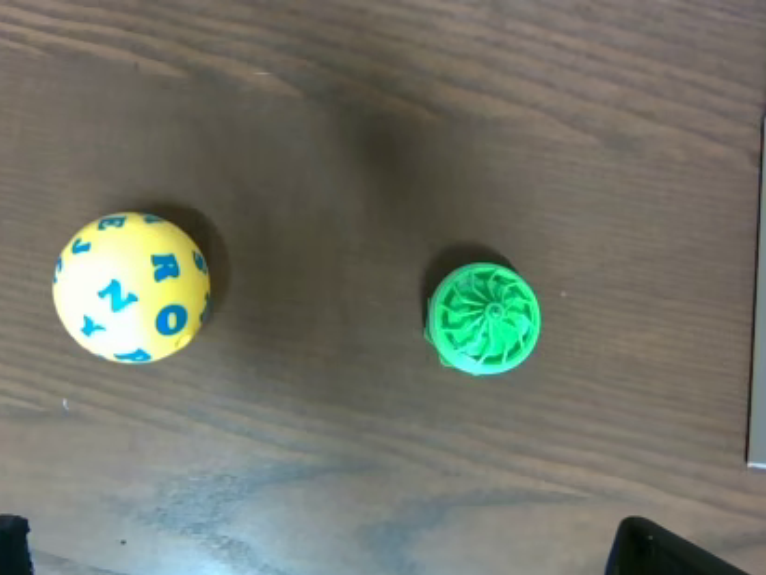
**Question:** If you measured straight from the yellow ball near x=131, y=285 to the green ball near x=484, y=319 with a ruler, what would you get (cm)?
**Answer:** About 15.3cm.

**Question:** Measure the width of the green ball near x=484, y=319 from the image. Report lengths in cm.
**Answer:** About 5.2cm.

**Question:** the yellow ball near x=131, y=285 how wide
Report lengths in cm.
**Answer:** About 6.3cm.

**Question:** What is the distance between the camera and the green ball near x=484, y=319 (cm)?
**Answer:** About 27.2cm.

